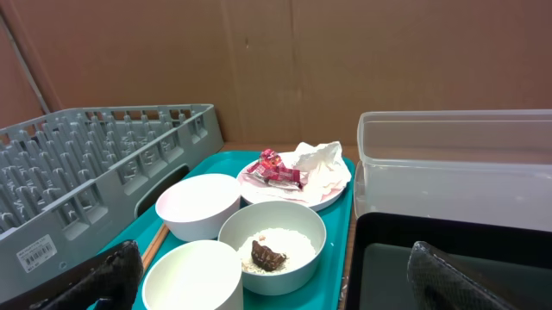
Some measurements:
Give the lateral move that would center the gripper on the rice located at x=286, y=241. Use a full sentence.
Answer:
In the left-right direction, the rice located at x=286, y=241 is displaced from the claw by 0.015 m to the right.
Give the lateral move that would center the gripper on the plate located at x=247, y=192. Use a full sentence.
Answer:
In the left-right direction, the plate located at x=247, y=192 is displaced from the claw by 0.045 m to the left.
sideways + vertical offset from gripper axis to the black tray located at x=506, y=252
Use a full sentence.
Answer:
In the end effector's frame, pointing the fingers straight at the black tray located at x=506, y=252 calls for a shift of 0.248 m to the right and 0.148 m down.
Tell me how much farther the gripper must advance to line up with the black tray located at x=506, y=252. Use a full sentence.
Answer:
Moving straight along its axis, the tool tip reaches the level of the black tray located at x=506, y=252 after 0.156 m.
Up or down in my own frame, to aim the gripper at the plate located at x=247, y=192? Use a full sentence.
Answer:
For pointing at the plate located at x=247, y=192, the required vertical shift in the tool frame is down.
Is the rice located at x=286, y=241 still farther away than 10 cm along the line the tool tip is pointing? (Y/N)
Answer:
Y
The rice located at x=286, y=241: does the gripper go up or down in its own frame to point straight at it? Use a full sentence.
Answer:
To aim directly at the rice located at x=286, y=241, the end effector must shift, in its own frame, down.
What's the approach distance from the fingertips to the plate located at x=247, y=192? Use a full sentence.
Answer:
To be level with the plate located at x=247, y=192, the gripper must still advance 0.329 m.
